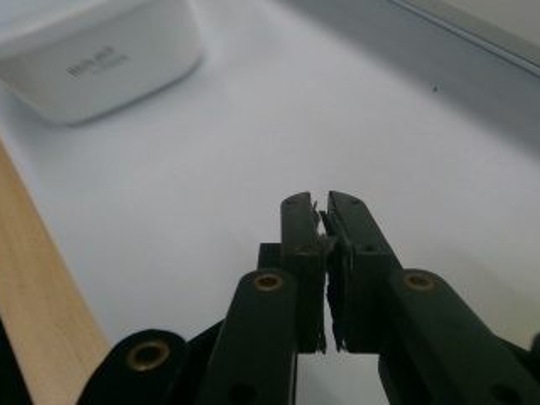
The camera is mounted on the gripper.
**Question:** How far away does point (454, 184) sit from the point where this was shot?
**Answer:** Its depth is about 16.5 centimetres.

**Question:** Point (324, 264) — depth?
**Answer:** Close to 7.9 centimetres.

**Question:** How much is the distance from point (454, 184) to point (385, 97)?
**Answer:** Approximately 6.1 centimetres.

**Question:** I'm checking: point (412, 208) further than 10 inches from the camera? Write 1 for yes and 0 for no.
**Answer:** 0

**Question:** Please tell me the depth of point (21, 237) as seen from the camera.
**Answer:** Estimated at 21.7 centimetres.

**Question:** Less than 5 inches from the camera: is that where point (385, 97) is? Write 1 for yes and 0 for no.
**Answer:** 0

